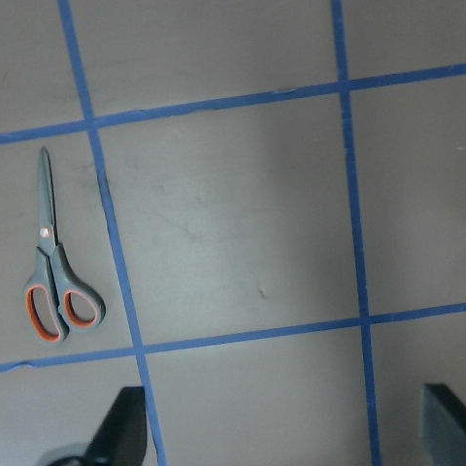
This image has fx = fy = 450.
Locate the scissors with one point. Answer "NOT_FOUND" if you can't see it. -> x=53, y=281
